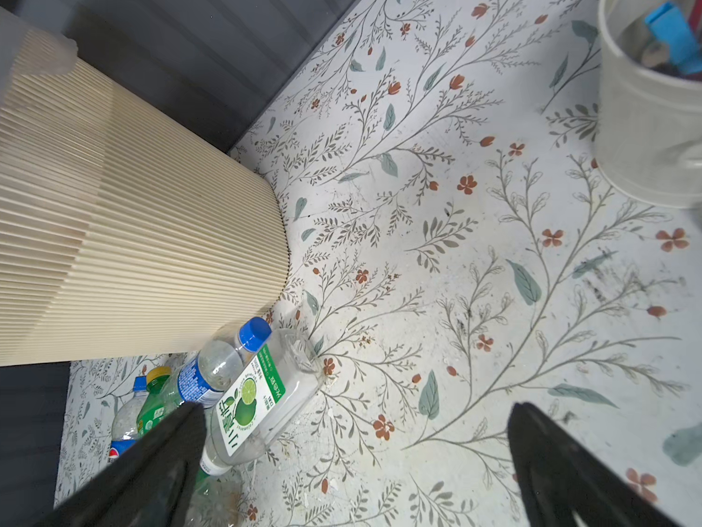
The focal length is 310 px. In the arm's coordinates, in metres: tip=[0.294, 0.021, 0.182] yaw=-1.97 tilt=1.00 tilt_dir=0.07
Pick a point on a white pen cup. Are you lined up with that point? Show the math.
White pen cup: pixel (680, 127)
Where the gripper would land, going straight down: (491, 392)
Error right in the picture: about 0.113 m
Error up in the picture: about 0.102 m
Picture right, in the arm's axes = (cos(yaw), sin(yaw)) = (cos(-1.97), sin(-1.97)) = (-0.389, -0.921)
Picture up, in the arm's axes = (-sin(yaw), cos(yaw)) = (0.921, -0.389)
Move = error right * picture right + error up * picture up = 0.113 * (-0.389, -0.921) + 0.102 * (0.921, -0.389) = (0.050, -0.144) m
Goal = tip + move = (0.294, 0.021) + (0.050, -0.144) = (0.344, -0.123) m
Length of the move = sqrt(0.050^2 + (-0.144)^2) = 0.152 m
Lined up (within 0.02 m)? 0.152 >= 0.02, so no
